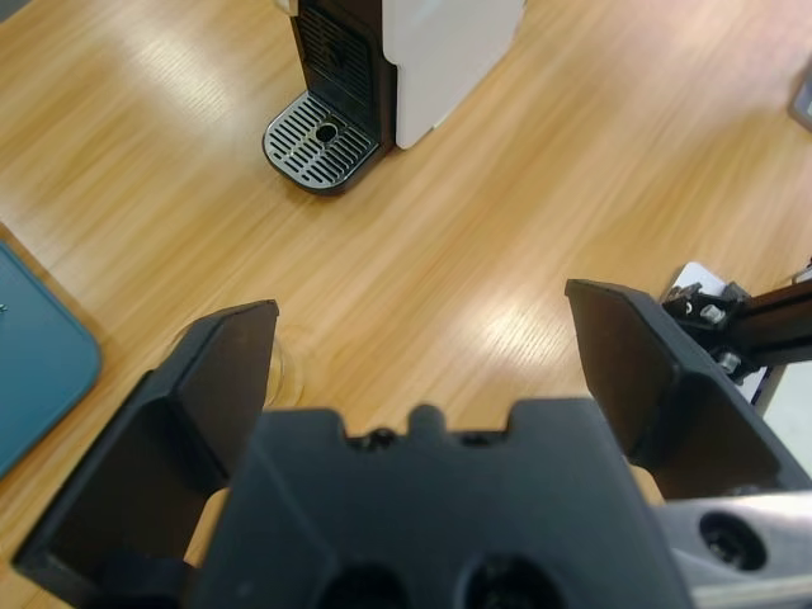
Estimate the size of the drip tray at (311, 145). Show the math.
Physical size ≈ 8.3 cm
Edges: (276, 118), (352, 174)
Apparent size = √((352 - 276)² + (174 - 118)²) = 94 px
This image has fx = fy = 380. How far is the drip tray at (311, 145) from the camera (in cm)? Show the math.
Distance from the camera = focal length · physical size / apparent size = 380 · 8.3 / 94 = 33.6 cm
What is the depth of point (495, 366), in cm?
32.2
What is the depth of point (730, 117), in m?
0.40
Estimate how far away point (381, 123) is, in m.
0.31
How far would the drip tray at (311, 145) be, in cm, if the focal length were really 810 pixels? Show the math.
Distance from the camera = focal length · physical size / apparent size = 810 · 8.3 / 94 = 71.5 cm
